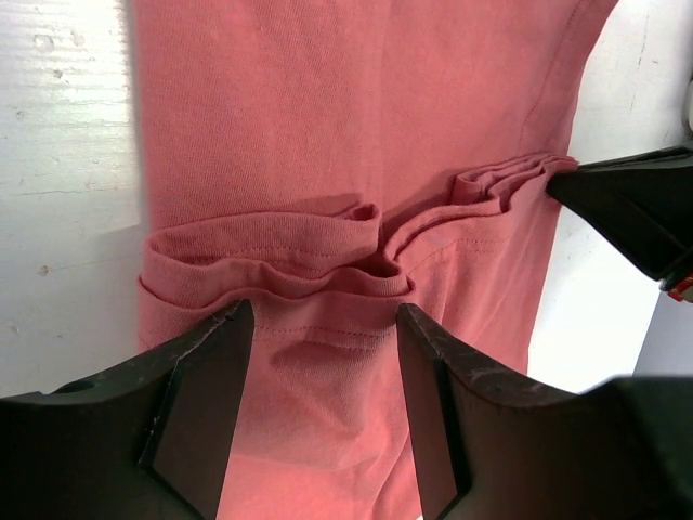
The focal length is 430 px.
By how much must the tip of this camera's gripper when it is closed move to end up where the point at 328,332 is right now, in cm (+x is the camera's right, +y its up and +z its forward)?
(0.1, -1.0, 2.1)

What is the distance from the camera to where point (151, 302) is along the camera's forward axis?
12.8 centimetres

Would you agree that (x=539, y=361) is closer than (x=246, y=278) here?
No

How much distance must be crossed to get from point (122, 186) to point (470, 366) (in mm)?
108

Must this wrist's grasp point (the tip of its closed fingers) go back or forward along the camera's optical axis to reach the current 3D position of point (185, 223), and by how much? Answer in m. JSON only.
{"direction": "back", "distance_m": 0.018}

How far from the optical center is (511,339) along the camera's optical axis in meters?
0.29

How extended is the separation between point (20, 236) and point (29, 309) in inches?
0.85

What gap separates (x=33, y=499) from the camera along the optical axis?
0.05 meters

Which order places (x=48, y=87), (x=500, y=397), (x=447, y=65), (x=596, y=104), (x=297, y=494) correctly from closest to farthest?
(x=500, y=397) < (x=48, y=87) < (x=447, y=65) < (x=297, y=494) < (x=596, y=104)

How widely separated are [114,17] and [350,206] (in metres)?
0.10

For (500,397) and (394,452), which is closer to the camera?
(500,397)

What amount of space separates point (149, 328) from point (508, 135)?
0.20 meters

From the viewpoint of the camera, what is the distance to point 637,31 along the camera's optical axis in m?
0.30

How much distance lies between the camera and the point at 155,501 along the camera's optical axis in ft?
0.26

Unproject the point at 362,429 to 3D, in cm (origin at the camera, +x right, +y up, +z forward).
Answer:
(1.1, -7.4, 18.9)

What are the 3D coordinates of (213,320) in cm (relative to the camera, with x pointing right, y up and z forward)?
(-3.6, -1.6, 12.2)

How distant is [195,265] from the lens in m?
0.13

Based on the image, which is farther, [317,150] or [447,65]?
[447,65]

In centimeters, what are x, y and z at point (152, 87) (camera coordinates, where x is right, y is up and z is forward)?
(-5.2, 4.9, 11.7)

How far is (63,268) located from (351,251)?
9.4 centimetres

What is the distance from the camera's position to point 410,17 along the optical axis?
6.43 inches

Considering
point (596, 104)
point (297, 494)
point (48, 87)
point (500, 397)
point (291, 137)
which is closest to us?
point (500, 397)

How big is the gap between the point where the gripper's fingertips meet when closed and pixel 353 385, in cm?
4.4

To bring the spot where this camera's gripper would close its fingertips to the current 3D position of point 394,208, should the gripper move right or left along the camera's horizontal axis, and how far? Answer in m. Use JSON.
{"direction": "right", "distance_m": 0.030}

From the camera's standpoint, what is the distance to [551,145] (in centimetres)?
25.0

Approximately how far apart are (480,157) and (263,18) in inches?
5.22

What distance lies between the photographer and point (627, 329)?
53.4 cm
